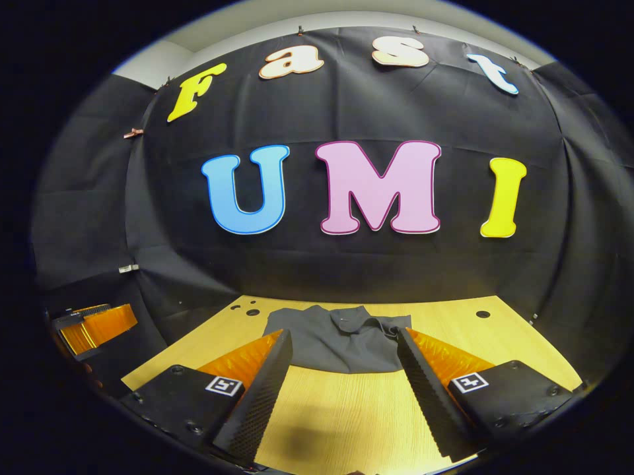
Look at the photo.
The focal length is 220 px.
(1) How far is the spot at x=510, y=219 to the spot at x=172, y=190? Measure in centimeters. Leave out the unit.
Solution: 140.4
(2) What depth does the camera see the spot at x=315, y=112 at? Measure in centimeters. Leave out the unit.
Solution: 56.5
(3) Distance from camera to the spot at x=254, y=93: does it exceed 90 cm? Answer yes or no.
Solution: No
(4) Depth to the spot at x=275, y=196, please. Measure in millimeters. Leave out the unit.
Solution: 677
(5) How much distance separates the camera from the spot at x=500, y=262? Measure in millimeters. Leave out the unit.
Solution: 589
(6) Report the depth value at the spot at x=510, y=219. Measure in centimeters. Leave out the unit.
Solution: 52.6
